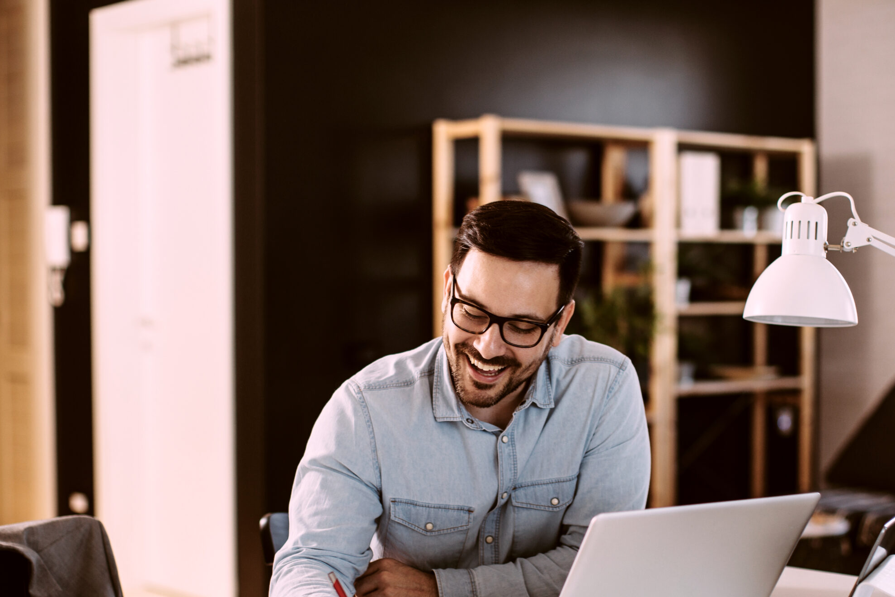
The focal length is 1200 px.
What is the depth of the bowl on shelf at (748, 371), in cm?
579.3
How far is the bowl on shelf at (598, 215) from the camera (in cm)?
508.6
